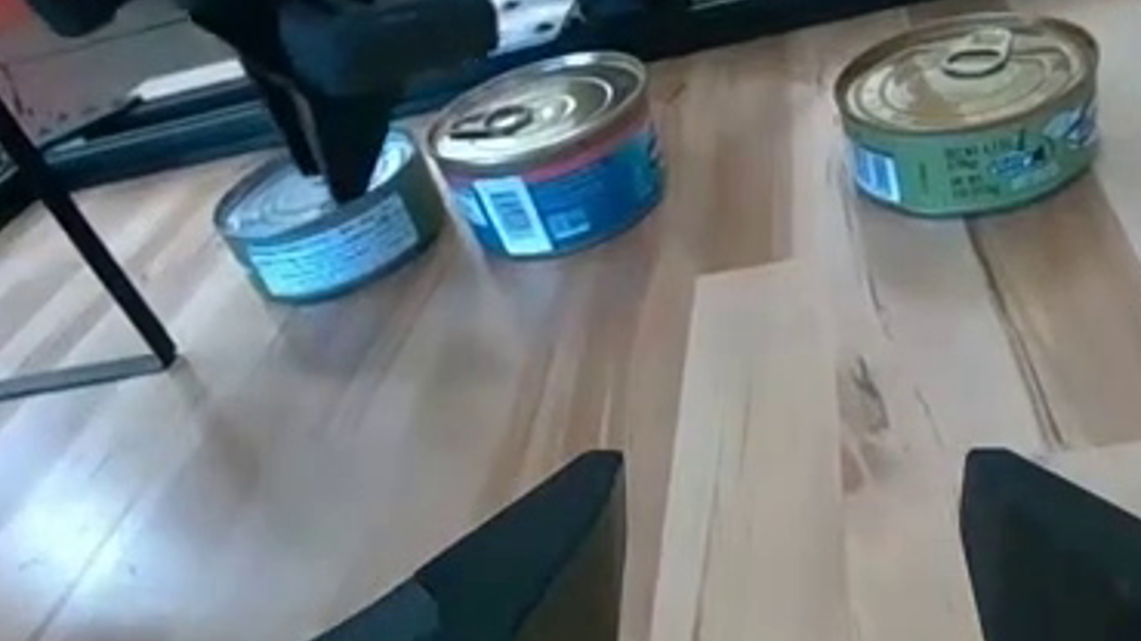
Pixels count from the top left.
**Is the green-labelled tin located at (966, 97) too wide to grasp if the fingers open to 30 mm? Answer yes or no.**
Yes.

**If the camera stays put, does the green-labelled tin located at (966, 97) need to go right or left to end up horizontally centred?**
left

